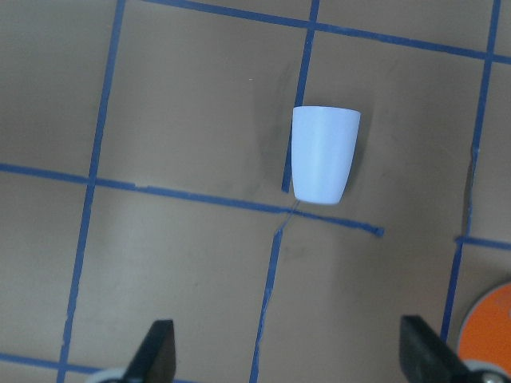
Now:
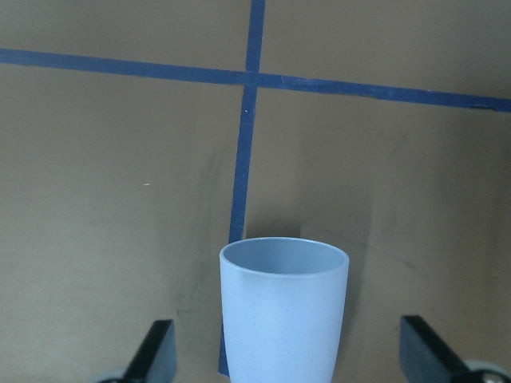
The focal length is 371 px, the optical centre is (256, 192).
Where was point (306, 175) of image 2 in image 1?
[338, 81]
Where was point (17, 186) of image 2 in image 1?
[179, 75]
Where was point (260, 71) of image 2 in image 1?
[317, 21]
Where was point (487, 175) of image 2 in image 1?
[442, 89]
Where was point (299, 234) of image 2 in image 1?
hidden
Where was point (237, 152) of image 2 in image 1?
[301, 66]
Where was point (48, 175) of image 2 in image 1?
[196, 70]
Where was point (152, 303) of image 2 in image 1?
[247, 147]
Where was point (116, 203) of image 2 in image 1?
[232, 89]
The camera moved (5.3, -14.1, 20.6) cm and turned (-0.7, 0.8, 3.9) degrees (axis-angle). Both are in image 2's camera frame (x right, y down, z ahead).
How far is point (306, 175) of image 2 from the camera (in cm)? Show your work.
In image 1: (338, 81)
Lens distortion: small
With the camera's turn undone = (338, 81) rotated by (0.7, -0.8, -3.9) degrees = (325, 71)
Parallax in y = 71 - 175 = -104 px
Pixels from centre = 71 - 192 = -121 px
Depth = (focal length * move down - pixels from centre * move ahead) / parallax = (371 * (-14.1) - (-121) * 20.6) / (-104) = (-5231.1 - (-2492.6)) / (-104) = -2738.5 / (-104) = 26.3 cm
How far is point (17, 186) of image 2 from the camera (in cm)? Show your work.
In image 1: (179, 75)
Lens distortion: small
With the camera's turn undone = (179, 75) rotated by (0.7, -0.8, -3.9) degrees = (165, 75)
Parallax in x = 165 - 17 = 148 px
Pixels from centre = 165 - 256 = -91 px
Depth = (focal length * move right - pixels from centre * move ahead) / parallax = (371 * 5.3 - (-91) * 20.6) / 148 = (1966.3 - (-1874.6)) / 148 = 3840.9 / 148 = 26.0 cm
